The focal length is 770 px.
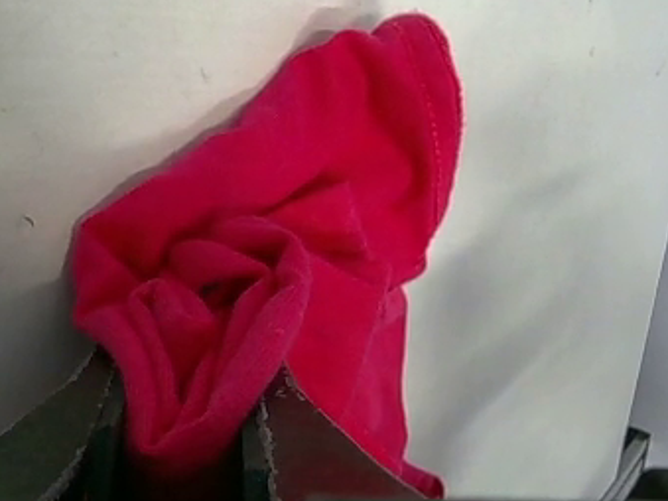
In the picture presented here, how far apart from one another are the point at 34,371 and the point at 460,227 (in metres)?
0.179

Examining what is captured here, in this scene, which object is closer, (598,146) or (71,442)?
(71,442)

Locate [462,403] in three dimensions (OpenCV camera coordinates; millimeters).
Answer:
(52, 63, 326)

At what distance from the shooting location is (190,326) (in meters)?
0.125

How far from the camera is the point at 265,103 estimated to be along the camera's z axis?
0.166m

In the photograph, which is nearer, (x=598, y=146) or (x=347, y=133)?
(x=347, y=133)

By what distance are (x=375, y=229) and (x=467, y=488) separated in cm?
21.1

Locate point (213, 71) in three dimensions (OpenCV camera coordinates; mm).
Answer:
(-25, -37, 158)

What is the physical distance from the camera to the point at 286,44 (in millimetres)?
176

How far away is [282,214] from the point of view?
0.532 feet

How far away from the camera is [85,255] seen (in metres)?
0.135

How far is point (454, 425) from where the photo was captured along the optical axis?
0.323 metres

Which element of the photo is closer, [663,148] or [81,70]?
[81,70]

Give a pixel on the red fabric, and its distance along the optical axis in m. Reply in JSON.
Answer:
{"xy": [284, 237], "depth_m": 0.150}

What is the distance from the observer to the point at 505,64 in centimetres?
28.2

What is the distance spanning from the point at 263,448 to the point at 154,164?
7.9 centimetres

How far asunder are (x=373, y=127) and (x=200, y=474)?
10.2 centimetres

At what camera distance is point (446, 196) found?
19.6 centimetres
